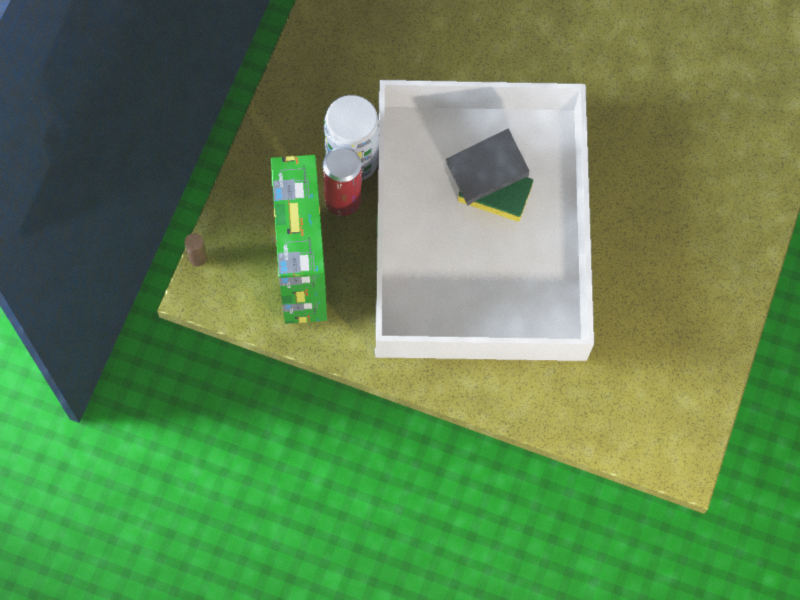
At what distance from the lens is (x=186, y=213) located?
3379mm

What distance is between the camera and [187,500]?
10.419 ft

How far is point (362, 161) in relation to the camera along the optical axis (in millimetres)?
2339

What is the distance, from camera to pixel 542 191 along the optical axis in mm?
2407

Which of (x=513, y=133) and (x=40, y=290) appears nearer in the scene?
(x=513, y=133)

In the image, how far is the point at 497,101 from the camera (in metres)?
2.43

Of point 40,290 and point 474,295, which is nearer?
point 474,295

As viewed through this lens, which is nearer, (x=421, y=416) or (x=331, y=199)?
(x=331, y=199)

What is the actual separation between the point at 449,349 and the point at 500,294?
129mm

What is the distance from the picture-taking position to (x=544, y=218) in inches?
94.19

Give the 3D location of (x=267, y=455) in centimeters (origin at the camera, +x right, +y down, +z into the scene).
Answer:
(-26.0, 30.6, 321.0)

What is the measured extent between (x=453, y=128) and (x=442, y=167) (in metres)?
0.07

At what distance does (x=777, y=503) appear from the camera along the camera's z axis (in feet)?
10.51

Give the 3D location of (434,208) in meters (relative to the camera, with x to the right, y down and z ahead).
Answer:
(0.051, -0.134, 2.394)

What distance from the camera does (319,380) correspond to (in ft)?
10.71

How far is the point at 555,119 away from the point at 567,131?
0.03m

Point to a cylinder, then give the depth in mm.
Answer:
(196, 249), 2298 mm

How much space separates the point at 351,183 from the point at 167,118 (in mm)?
904
